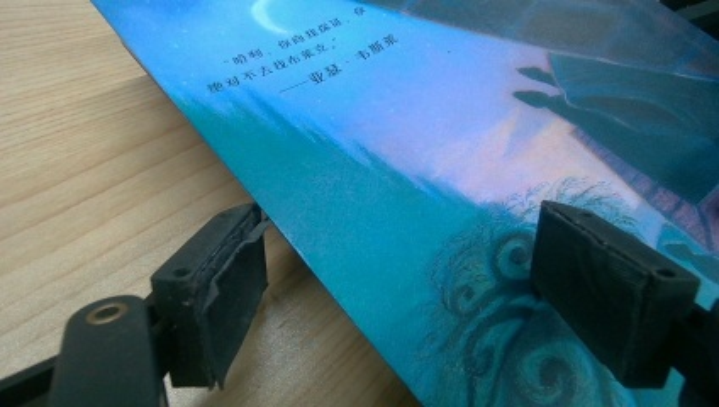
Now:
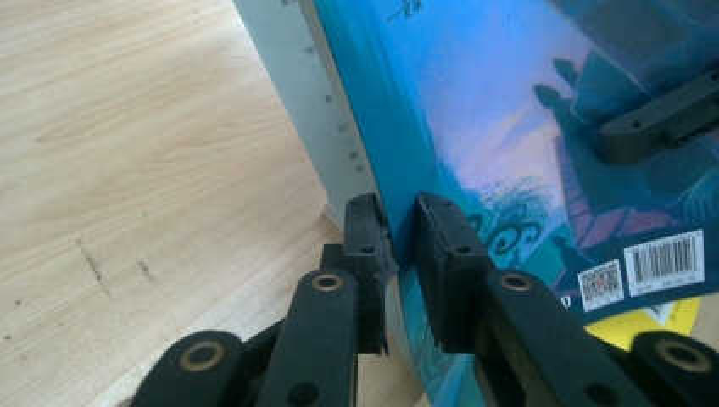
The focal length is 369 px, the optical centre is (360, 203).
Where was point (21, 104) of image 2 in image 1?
out of view
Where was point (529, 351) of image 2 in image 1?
on the gripper
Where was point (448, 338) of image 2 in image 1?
on the gripper
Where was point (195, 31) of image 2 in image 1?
out of view
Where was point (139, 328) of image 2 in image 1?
out of view
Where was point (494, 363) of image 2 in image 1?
on the gripper
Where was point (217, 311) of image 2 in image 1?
out of view
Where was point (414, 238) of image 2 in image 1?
moved
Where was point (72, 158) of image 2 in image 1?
out of view
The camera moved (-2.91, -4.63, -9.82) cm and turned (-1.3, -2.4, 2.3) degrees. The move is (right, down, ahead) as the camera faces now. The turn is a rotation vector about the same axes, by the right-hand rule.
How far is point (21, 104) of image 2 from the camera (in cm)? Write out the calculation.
In image 1: out of view, so can't triangulate
Depth ≈ 24.6 cm
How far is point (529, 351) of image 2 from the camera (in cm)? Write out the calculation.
In image 1: it moves with the camera, so can't triangulate
Depth ≈ 5.5 cm
